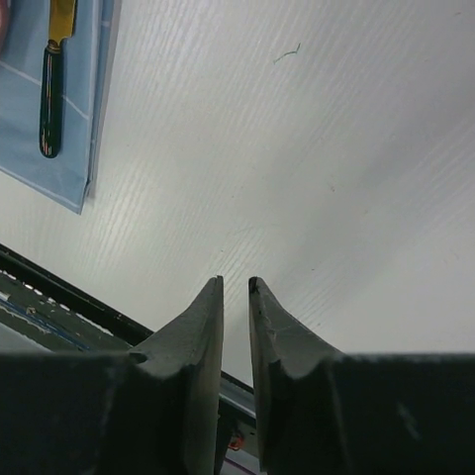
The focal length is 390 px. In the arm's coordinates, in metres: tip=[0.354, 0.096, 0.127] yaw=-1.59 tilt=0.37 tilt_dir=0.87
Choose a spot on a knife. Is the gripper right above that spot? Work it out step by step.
Knife: pixel (54, 121)
Going straight down, the gripper lands at: (290, 156)
Offset right in the image ≈ -0.164 m
Offset up in the image ≈ 0.007 m
Image right, in the arm's axes = (cos(yaw), sin(yaw)) = (cos(-1.59), sin(-1.59)) = (-0.019, -1.000)
Image up, in the arm's axes = (-sin(yaw), cos(yaw)) = (1.000, -0.019)
Move = offset right × image right + offset up × image up = -0.164 × (-0.019, -1.000) + 0.007 × (1.000, -0.019) = (0.010, 0.164) m
Goal = tip + move = (0.354, 0.096) + (0.010, 0.164) = (0.364, 0.260) m
Length of the move = √(0.010² + 0.164²) = 0.164 m
Lined up (within 0.02 m)? 0.164 ≥ 0.02, so no
